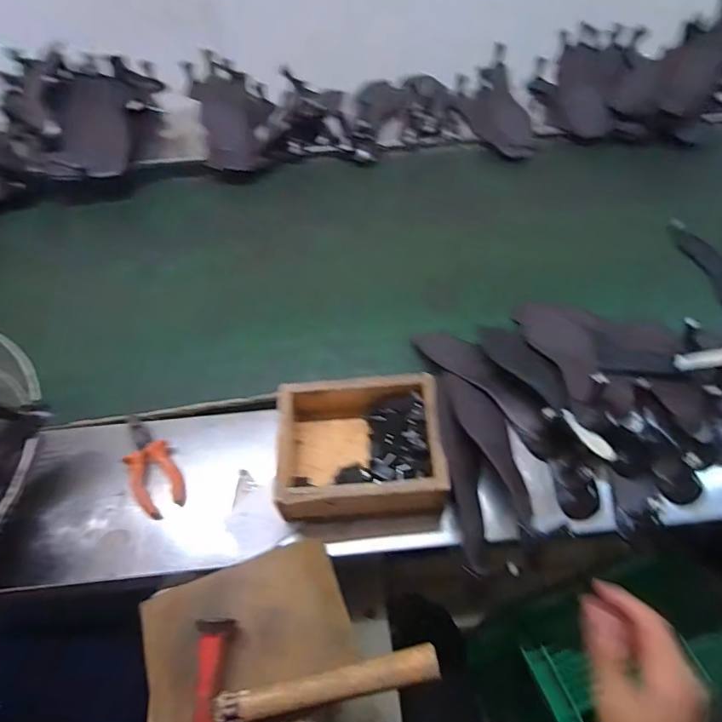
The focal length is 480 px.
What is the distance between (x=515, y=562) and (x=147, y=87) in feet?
3.676

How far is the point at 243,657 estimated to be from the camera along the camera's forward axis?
412 mm

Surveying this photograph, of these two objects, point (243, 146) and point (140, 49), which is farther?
point (140, 49)

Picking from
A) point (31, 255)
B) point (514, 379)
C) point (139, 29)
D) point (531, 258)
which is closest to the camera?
point (514, 379)

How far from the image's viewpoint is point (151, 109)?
109.1 cm

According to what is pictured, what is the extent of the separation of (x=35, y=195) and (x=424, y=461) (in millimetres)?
899

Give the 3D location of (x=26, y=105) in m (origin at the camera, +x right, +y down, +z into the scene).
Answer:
(-0.606, -0.459, 0.971)

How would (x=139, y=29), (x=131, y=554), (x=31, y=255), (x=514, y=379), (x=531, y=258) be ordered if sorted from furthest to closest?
1. (x=139, y=29)
2. (x=31, y=255)
3. (x=531, y=258)
4. (x=514, y=379)
5. (x=131, y=554)

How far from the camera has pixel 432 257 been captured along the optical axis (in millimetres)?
803

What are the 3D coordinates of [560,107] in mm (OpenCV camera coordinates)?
(437, -541, 1076)

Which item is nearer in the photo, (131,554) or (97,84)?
(131,554)

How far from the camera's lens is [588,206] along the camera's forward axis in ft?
2.489

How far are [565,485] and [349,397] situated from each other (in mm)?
268

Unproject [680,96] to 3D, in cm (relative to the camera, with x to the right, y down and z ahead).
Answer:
(64.3, -52.3, 98.1)

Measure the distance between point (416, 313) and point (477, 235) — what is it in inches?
6.48

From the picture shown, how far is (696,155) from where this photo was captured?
990mm

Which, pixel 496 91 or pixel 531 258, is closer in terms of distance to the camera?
pixel 531 258

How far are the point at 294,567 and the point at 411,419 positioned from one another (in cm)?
20.7

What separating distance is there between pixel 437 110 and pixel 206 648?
968 millimetres

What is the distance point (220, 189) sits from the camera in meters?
0.964

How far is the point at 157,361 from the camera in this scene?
25.90 inches

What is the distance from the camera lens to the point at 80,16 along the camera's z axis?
1707 mm

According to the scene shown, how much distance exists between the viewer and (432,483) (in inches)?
18.95
